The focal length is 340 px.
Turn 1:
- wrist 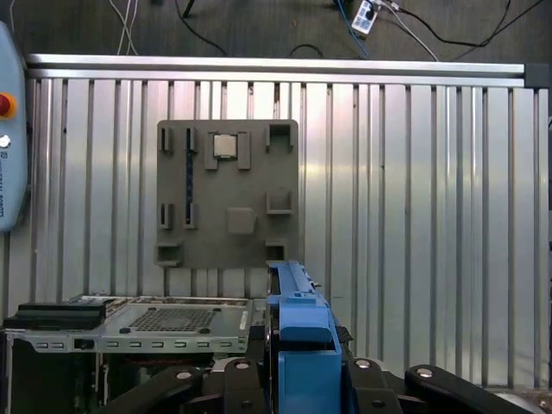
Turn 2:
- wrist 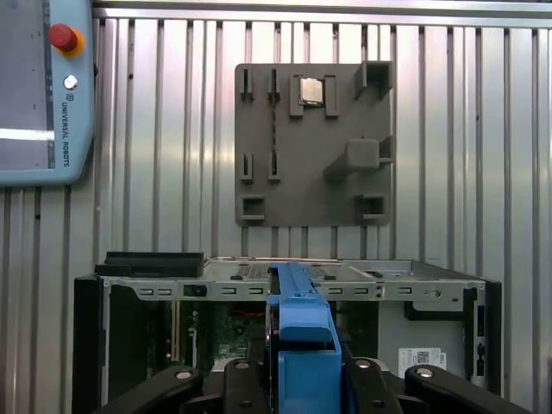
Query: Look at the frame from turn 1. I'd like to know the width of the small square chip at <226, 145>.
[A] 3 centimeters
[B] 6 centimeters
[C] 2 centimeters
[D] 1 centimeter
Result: A
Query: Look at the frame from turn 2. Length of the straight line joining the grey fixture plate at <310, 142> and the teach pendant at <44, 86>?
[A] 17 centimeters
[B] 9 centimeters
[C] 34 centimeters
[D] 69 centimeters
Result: C
